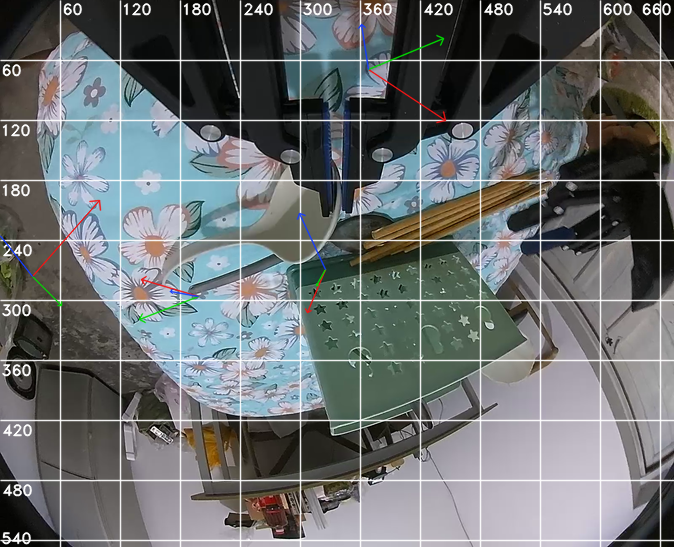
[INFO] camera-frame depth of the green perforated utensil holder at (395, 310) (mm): 214
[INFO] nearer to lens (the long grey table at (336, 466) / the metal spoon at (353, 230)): metal spoon
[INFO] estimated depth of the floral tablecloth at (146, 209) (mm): 137
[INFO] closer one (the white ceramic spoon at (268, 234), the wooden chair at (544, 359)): white ceramic spoon
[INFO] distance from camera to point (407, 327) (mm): 203
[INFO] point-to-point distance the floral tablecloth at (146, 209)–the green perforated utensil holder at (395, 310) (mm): 208
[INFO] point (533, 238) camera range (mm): 208
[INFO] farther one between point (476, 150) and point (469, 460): point (469, 460)
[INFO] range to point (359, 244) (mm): 234
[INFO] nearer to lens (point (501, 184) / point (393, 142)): point (393, 142)
